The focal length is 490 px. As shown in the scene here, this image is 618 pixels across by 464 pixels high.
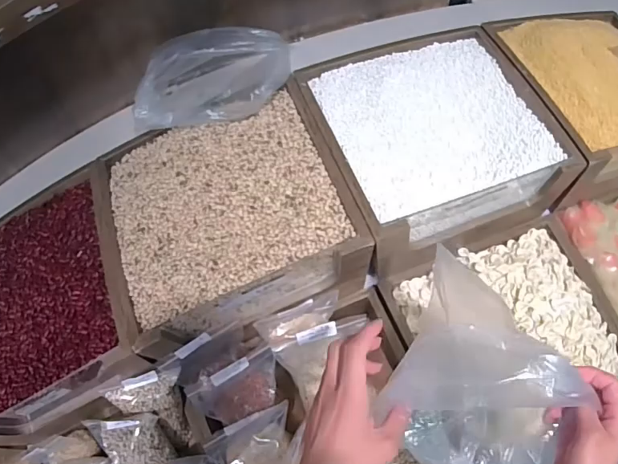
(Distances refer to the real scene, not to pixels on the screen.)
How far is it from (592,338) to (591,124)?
35.0cm

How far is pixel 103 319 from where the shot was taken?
64.1cm

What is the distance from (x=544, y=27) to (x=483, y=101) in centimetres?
20.3

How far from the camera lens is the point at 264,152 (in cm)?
71.4

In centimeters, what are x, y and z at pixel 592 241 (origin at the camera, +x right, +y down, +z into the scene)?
(49.5, 0.1, 76.7)

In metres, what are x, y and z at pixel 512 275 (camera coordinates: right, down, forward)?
(0.312, 0.062, 0.708)

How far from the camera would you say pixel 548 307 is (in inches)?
26.67

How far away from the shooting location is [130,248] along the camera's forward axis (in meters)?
0.658

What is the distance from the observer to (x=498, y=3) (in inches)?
35.54

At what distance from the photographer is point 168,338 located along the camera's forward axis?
637 mm

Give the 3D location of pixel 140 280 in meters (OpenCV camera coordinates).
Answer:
(-0.230, 0.055, 0.639)

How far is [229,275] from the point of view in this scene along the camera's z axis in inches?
24.63

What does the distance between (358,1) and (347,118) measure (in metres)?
0.296

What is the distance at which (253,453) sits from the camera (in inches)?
25.73

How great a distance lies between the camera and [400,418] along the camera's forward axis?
1.330 ft

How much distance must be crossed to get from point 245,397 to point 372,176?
360mm

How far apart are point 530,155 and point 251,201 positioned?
0.415 meters
